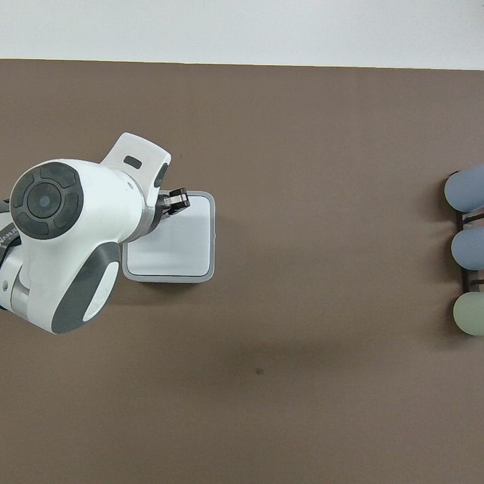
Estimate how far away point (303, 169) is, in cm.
90.1
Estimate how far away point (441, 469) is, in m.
0.826
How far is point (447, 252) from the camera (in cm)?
87.4
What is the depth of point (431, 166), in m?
0.902
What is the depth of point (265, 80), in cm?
93.0
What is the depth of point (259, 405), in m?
0.846
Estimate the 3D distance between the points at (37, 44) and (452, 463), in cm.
112.1
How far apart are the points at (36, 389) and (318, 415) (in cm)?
51.9
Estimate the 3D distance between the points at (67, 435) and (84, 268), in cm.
51.0
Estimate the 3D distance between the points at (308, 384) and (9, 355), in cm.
55.5
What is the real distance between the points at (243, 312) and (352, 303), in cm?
20.7
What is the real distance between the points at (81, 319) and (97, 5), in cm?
75.1
